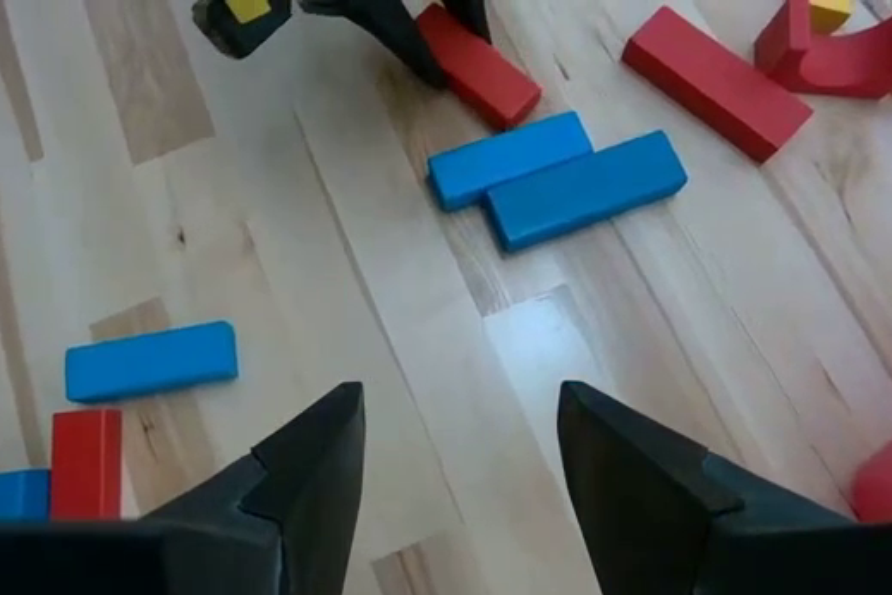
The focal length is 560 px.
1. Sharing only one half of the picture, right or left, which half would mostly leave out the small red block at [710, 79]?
left
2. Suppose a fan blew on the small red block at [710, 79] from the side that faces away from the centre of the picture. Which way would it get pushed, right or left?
left
